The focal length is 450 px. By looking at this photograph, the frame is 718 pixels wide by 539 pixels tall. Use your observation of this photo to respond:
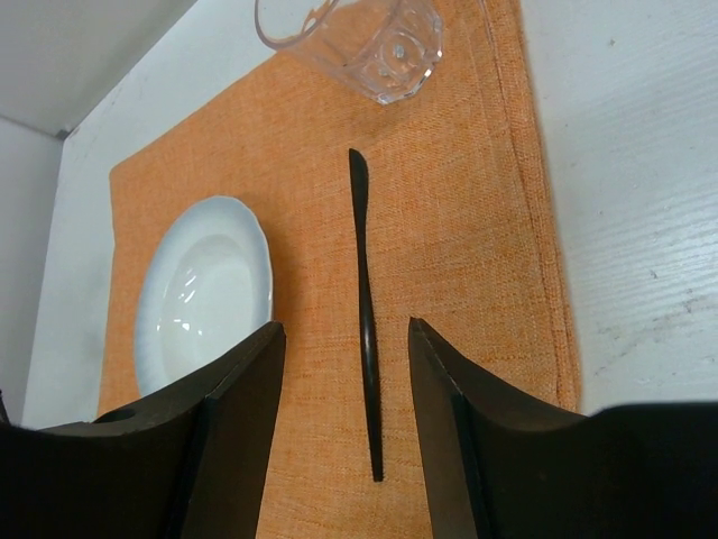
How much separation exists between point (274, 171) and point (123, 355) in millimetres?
251

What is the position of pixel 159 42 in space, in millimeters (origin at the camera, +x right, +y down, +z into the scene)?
(-267, -306, 582)

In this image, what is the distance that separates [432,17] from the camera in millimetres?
260

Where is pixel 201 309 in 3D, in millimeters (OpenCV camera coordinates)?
(-132, 30, 364)

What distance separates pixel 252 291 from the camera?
31.6 centimetres

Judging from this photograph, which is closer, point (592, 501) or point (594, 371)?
point (592, 501)

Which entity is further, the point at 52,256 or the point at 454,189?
the point at 52,256

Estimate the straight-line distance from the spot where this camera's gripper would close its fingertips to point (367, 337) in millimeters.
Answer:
116

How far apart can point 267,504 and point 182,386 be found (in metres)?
0.236

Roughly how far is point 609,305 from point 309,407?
184mm

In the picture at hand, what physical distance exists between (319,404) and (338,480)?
4.6 centimetres

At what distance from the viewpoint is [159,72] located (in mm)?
561

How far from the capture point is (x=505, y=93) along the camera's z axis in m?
0.234

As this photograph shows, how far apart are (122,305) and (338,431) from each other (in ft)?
1.026

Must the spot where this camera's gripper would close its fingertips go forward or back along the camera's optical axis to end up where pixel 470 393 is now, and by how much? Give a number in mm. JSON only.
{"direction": "back", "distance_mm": 66}

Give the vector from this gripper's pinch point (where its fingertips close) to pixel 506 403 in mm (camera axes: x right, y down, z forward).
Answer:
(31, 4, -72)

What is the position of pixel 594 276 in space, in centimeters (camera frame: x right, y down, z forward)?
(10.6, 0.2, 20.1)

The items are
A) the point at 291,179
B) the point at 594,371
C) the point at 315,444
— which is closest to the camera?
the point at 594,371

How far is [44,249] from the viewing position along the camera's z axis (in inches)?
30.13

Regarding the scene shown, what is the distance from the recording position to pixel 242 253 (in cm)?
32.6

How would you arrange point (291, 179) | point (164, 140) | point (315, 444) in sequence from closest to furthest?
point (315, 444) → point (291, 179) → point (164, 140)

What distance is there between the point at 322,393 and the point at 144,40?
59.1 cm

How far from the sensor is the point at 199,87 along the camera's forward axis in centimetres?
48.3

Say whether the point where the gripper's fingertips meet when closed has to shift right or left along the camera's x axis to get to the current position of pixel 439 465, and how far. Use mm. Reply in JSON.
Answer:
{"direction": "right", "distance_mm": 21}

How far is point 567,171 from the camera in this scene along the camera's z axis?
218 mm

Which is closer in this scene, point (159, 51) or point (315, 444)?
point (315, 444)

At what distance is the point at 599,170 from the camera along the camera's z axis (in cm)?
20.8
